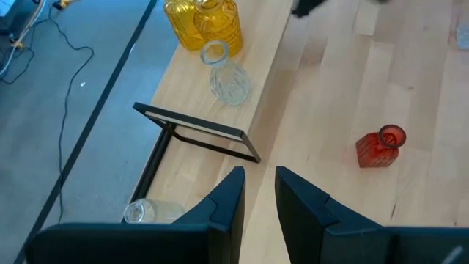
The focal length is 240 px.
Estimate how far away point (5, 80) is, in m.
2.17
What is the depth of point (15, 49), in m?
2.30
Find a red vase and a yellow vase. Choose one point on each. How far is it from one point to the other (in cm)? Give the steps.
Red vase: pixel (378, 145), depth ~ 38.4 cm
Yellow vase: pixel (215, 17), depth ~ 36.2 cm
Offset across the image ~ 32.8 cm
Depth offset = 38.4 - 36.2 = 2.2 cm
Total distance = sqrt(offset across the image**2 + depth offset**2) = sqrt(32.8**2 + 2.2**2) = 32.9 cm
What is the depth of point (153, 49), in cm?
185.8
